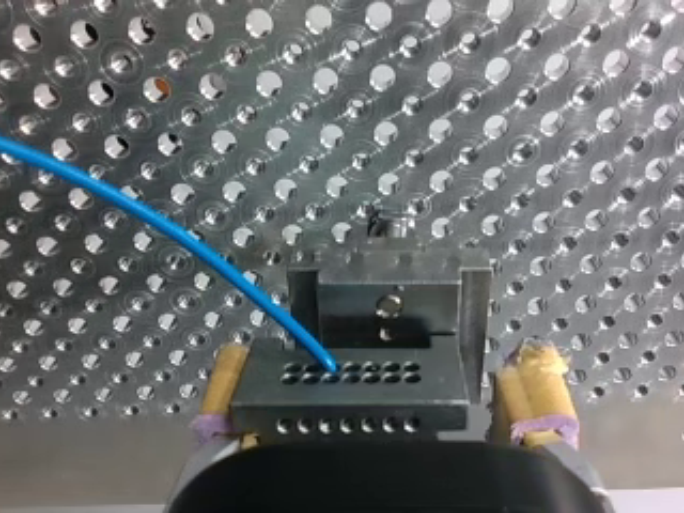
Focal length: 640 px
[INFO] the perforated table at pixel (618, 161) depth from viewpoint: 23.5 cm
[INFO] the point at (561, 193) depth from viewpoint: 24.2 cm
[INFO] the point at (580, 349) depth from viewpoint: 27.9 cm
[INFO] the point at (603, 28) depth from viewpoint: 21.2 cm
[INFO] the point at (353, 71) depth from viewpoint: 22.5 cm
